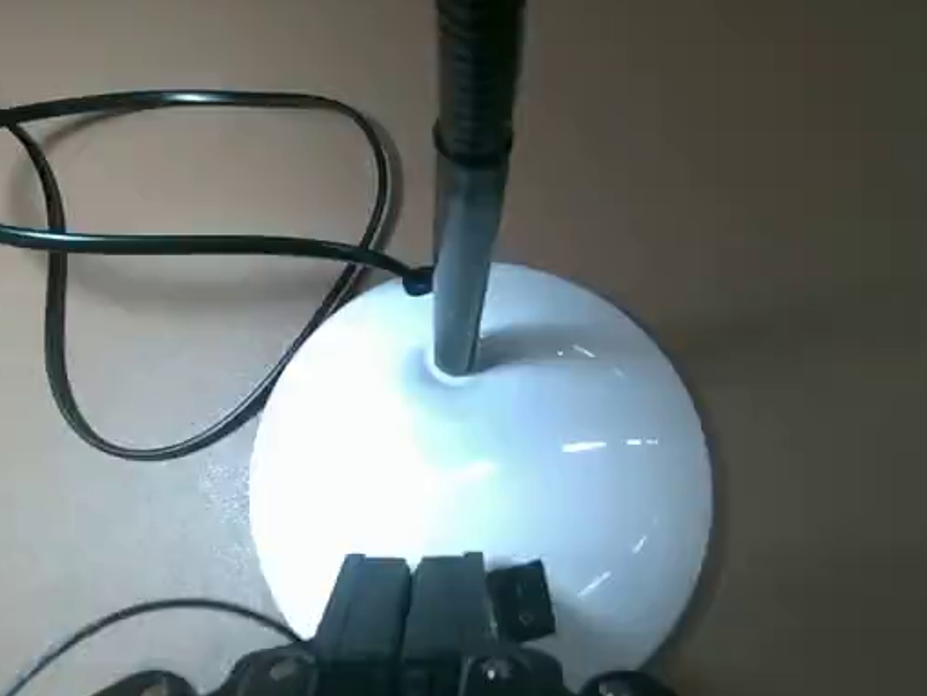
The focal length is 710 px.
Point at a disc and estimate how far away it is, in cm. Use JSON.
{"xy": [560, 456], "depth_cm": 20.9}
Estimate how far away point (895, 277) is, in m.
0.242
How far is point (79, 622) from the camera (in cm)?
20.8
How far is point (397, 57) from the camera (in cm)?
26.5
